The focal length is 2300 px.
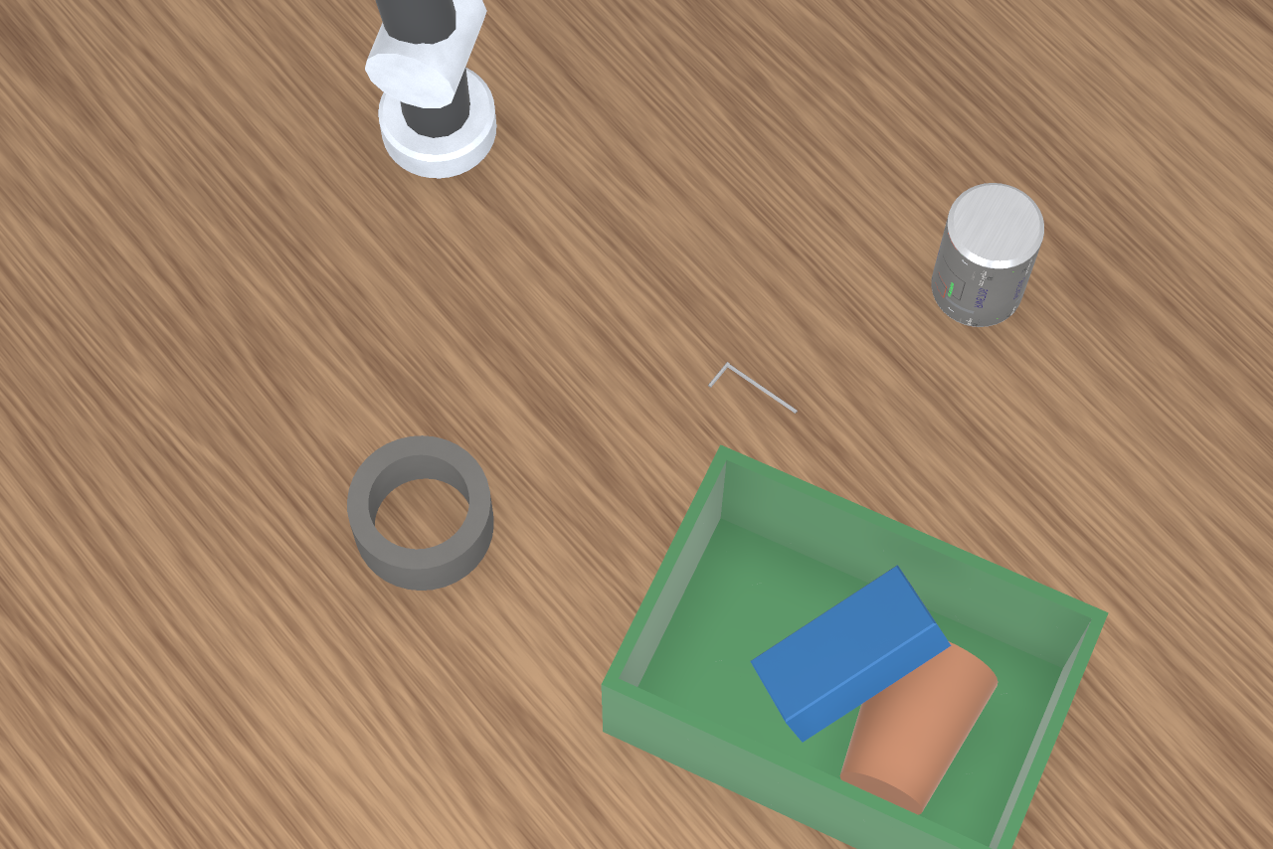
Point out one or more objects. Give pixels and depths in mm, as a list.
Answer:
- cup (917,728): 1618 mm
- hex key (752,382): 1815 mm

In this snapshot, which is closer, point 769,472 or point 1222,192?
point 769,472

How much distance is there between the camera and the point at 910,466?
5.871 feet

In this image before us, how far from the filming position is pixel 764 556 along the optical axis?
1.756 m

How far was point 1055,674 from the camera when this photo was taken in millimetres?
1720

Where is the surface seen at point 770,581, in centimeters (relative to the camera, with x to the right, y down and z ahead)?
(10.2, 11.9, 174.8)

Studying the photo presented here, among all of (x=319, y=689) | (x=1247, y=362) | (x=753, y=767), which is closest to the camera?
(x=753, y=767)

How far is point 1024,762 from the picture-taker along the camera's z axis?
1682mm

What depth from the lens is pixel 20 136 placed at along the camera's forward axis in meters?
1.904

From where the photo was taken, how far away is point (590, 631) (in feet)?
5.692

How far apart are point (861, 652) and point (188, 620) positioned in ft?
1.682

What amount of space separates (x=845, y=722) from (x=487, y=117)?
571mm

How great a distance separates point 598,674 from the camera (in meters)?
1.722

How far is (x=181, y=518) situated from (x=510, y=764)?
32.3 centimetres

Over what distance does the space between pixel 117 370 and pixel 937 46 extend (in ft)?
2.398

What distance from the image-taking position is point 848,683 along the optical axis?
1606 mm

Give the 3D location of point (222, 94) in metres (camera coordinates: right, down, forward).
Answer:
(-0.346, -0.276, 1.921)

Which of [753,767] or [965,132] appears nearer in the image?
[753,767]
